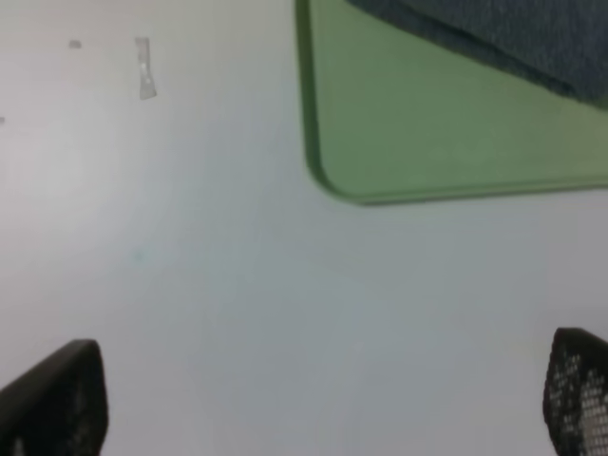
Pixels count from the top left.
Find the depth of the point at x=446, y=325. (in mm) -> 376 millimeters
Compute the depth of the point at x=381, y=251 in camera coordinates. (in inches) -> 14.9 inches
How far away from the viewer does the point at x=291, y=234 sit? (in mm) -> 384 millimeters
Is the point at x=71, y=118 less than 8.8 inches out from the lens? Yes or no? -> No
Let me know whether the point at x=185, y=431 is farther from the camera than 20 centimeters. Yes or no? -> Yes
